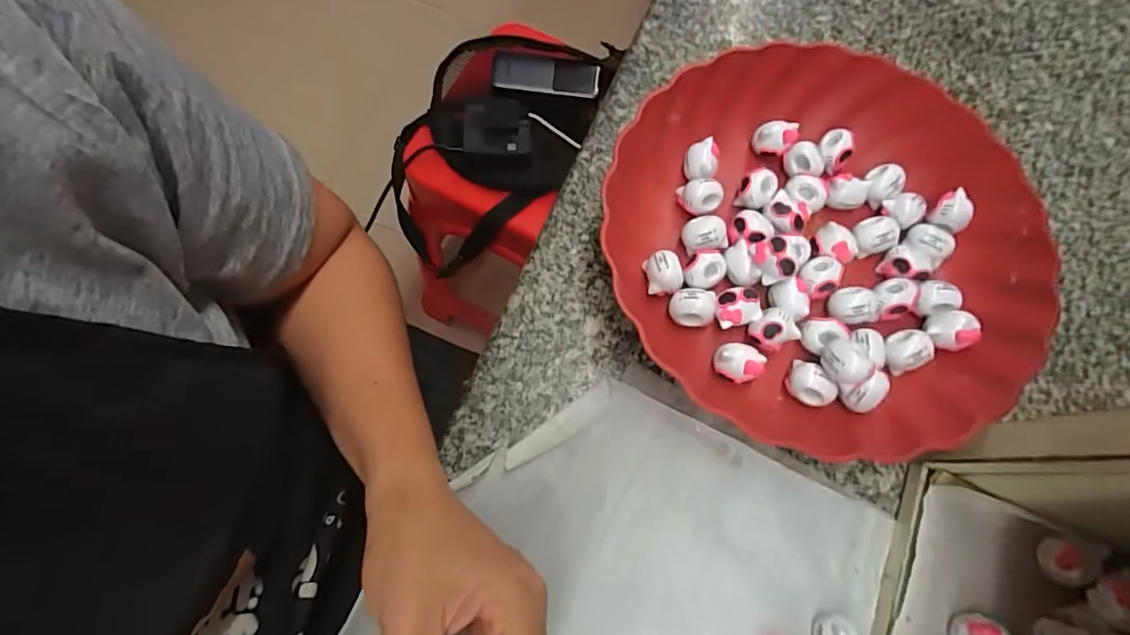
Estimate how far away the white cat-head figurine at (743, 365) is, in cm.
28.5
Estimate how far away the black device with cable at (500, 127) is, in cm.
59.5
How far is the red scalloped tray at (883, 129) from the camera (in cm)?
29.9
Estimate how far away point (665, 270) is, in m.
0.29
